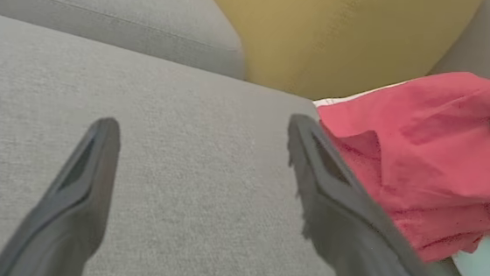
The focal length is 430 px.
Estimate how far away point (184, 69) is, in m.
0.447
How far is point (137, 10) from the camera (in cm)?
59.6
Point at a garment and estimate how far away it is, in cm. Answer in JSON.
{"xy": [427, 163], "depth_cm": 30.2}
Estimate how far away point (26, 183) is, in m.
0.217
